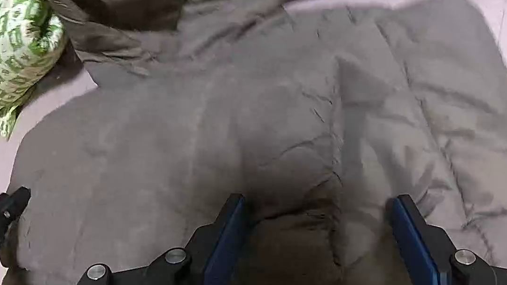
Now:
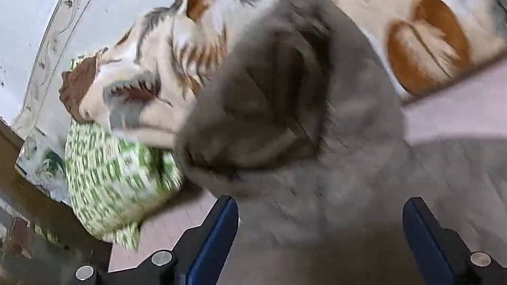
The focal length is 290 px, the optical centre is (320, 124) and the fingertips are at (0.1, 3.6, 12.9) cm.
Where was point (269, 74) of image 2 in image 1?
out of view
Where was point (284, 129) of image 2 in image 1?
out of view
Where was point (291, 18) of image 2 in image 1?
out of view
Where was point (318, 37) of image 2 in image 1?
out of view
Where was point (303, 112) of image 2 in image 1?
out of view
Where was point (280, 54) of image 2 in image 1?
out of view
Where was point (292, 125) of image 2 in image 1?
out of view
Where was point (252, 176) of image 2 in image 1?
[112, 20]
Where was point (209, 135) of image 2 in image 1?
out of view
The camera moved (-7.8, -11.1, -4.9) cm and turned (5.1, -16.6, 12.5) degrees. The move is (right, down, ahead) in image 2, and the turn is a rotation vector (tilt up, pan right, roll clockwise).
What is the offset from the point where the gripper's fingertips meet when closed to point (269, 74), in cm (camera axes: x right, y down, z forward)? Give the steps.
In image 1: out of view, so can't triangulate
Depth ≈ 25.3 cm
Right of the camera = (x - centre x) * depth / focal length = (269 - 320) * 25.3 / 290 = -4.4 cm
Down from the camera = (y - centre y) * depth / focal length = (74 - 124) * 25.3 / 290 = -4.4 cm
Offset = (right, down, depth) - fingertips = (-4.4, -4.4, 25.3) - (0.1, 3.6, 12.9) = (-4.5, -8.0, 12.4) cm
Would closing now pinch that exact spot? no
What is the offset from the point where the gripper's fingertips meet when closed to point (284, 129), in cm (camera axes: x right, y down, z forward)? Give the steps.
In image 1: out of view, so can't triangulate
Depth ≈ 33.8 cm
Right of the camera = (x - centre x) * depth / focal length = (284 - 320) * 33.8 / 290 = -4.2 cm
Down from the camera = (y - centre y) * depth / focal length = (129 - 124) * 33.8 / 290 = 0.6 cm
Offset = (right, down, depth) - fingertips = (-4.2, 0.6, 33.8) - (0.1, 3.6, 12.9) = (-4.3, -3.0, 20.9) cm
Would closing now pinch that exact spot? no
